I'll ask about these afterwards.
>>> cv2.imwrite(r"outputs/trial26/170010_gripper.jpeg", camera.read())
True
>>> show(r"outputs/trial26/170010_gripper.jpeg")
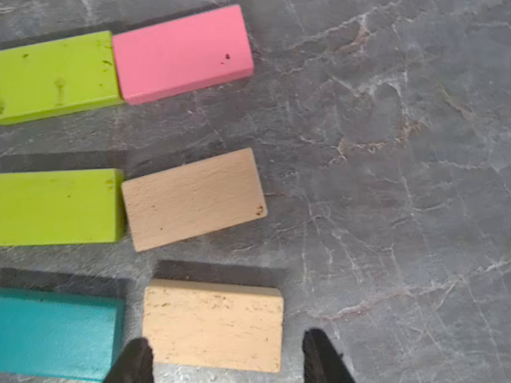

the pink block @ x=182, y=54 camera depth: 0.180 m
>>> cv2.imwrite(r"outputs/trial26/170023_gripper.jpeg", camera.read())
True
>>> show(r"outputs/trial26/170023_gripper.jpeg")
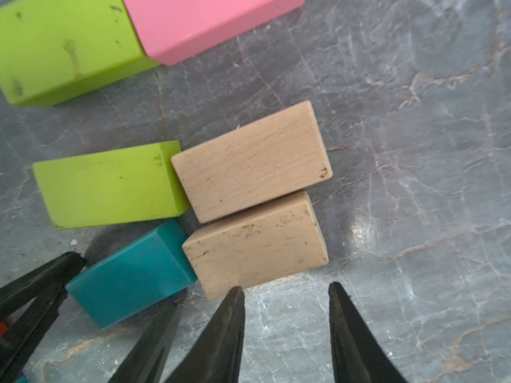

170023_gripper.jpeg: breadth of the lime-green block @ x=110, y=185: 0.030 m
